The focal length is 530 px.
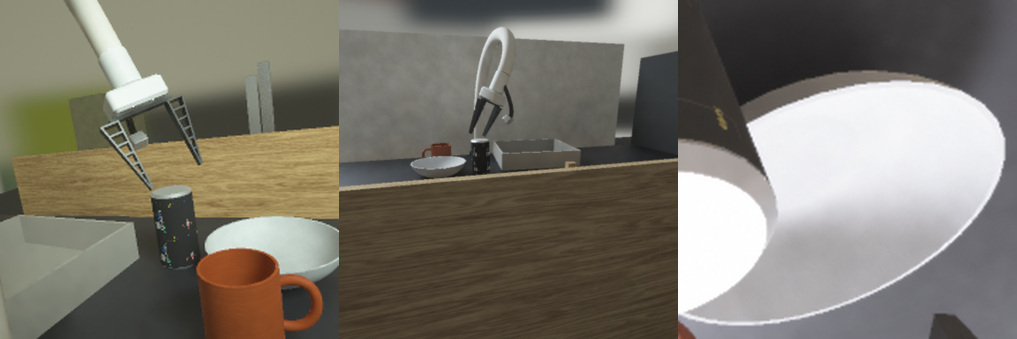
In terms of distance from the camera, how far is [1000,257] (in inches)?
20.12

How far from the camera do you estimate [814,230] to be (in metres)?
0.346

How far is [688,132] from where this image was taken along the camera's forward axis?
9.9 centimetres

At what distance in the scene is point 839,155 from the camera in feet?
1.012
